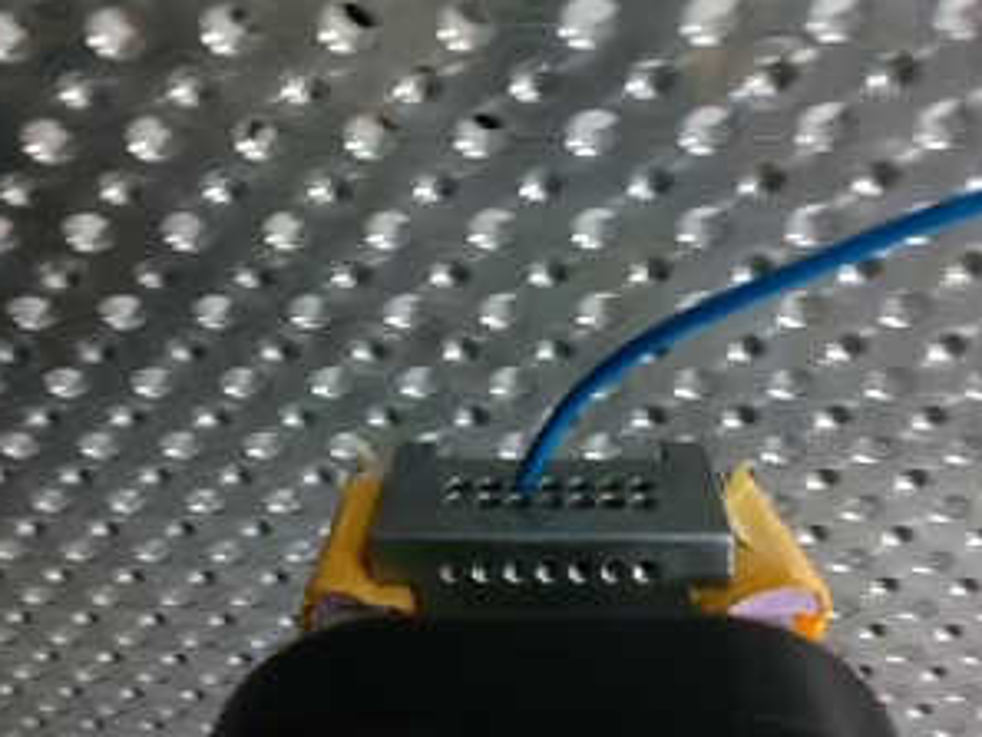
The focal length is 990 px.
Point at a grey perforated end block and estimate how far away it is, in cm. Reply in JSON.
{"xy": [613, 540], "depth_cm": 11.0}
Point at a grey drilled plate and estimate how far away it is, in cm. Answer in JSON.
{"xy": [209, 266], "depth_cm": 19.9}
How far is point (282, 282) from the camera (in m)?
0.20
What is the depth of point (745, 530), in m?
0.12
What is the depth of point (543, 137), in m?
0.18
